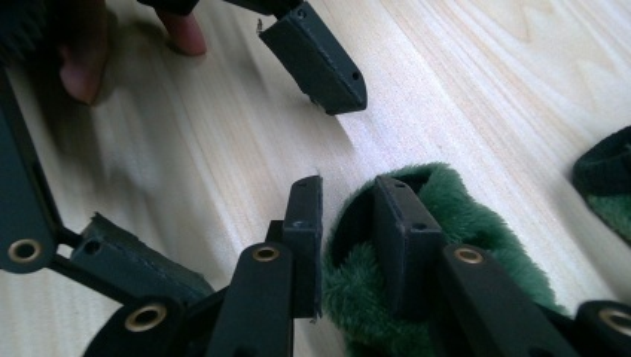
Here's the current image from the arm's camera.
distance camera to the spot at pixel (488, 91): 0.14 m
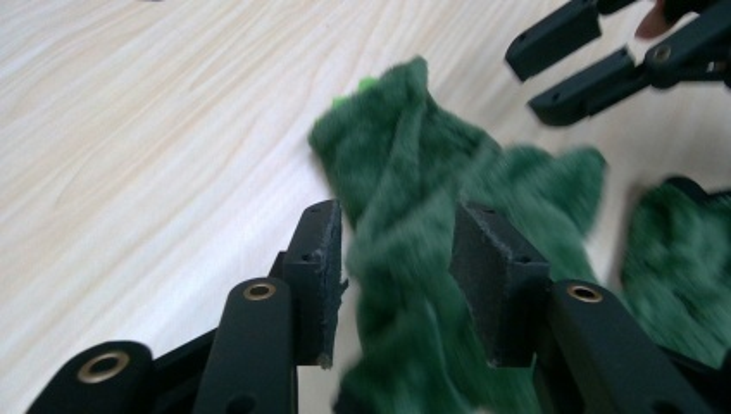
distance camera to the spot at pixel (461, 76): 0.26 m
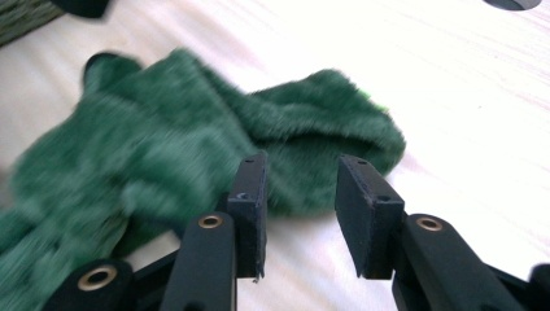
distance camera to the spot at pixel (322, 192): 0.15 m
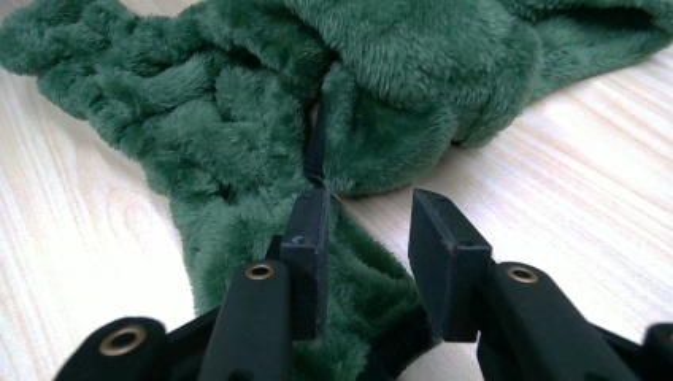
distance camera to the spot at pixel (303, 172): 0.12 m
